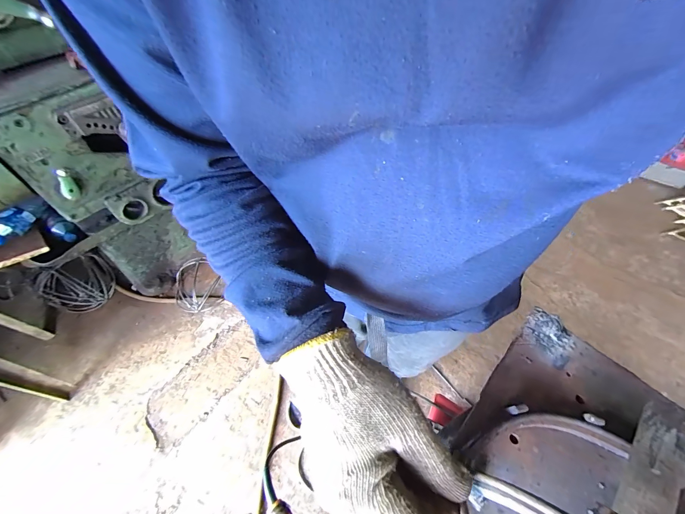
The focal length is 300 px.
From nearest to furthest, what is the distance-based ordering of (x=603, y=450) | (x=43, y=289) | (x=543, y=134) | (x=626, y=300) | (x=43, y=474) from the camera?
(x=543, y=134) → (x=603, y=450) → (x=43, y=474) → (x=43, y=289) → (x=626, y=300)

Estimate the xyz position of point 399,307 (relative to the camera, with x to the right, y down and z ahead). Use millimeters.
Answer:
(54, 48, 284)

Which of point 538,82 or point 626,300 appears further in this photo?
point 626,300

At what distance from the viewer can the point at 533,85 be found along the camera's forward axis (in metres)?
0.141

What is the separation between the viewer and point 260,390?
1.034 m

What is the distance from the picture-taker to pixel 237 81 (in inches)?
6.24

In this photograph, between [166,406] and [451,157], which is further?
[166,406]

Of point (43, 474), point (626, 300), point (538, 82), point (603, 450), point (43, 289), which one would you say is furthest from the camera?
point (626, 300)

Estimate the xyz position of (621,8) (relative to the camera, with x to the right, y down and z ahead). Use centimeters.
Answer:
(10.7, -9.5, 11.4)

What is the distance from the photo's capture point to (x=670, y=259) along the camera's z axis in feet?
4.735

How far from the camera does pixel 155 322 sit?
1.170 meters

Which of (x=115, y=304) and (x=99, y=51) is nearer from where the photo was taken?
(x=99, y=51)

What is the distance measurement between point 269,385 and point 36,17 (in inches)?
45.77

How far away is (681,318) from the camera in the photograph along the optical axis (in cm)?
124.2

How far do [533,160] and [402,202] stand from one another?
8.3cm

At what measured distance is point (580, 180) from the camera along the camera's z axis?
0.183 metres

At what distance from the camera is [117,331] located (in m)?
1.134

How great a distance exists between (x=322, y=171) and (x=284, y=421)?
38.42 inches

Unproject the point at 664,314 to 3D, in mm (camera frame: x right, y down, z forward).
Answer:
(1361, 244, 1251)

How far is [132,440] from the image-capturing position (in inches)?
36.97

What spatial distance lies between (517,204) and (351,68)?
0.129 meters

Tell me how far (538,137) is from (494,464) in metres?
0.240

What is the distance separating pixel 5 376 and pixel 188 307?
502 mm
